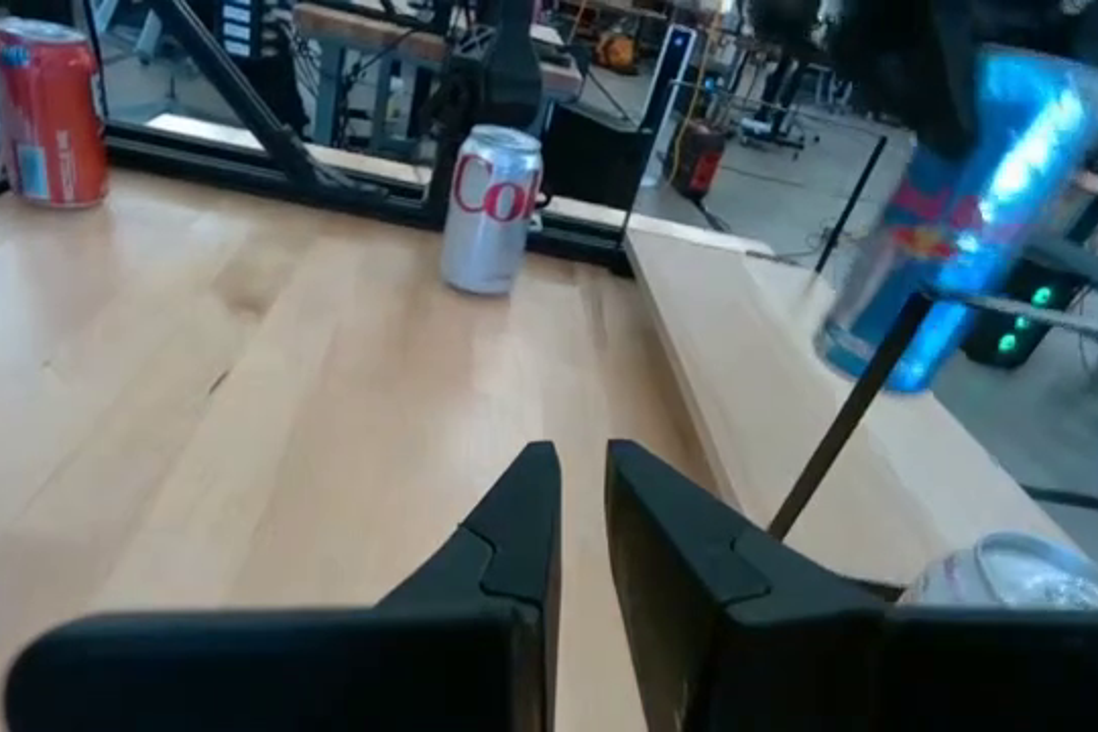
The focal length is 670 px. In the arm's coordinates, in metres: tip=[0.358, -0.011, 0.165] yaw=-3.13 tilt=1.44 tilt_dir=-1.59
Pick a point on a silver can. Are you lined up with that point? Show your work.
Silver can: at (495, 204)
Where the gripper would land if it went straight down: below the picture
Error right in the picture ~ -0.007 m
Error up in the picture ~ 0.408 m
Picture right, in the arm's axes = (cos(yaw), sin(yaw)) = (cos(-3.13), sin(-3.13)) = (-1.000, -0.012)
Picture up, in the arm's axes = (-sin(yaw), cos(yaw)) = (0.012, -1.000)
Move = error right * picture right + error up * picture up = -0.007 * (-1.000, -0.012) + 0.408 * (0.012, -1.000) = (0.012, -0.408) m
Goal = tip + move = (0.358, -0.011) + (0.012, -0.408) = (0.370, -0.419) m
Distance to move = sqrt(0.012**2 + (-0.408)**2) = 0.408 m
Lined up (within 0.02 m)? 0.408 >= 0.02, so no
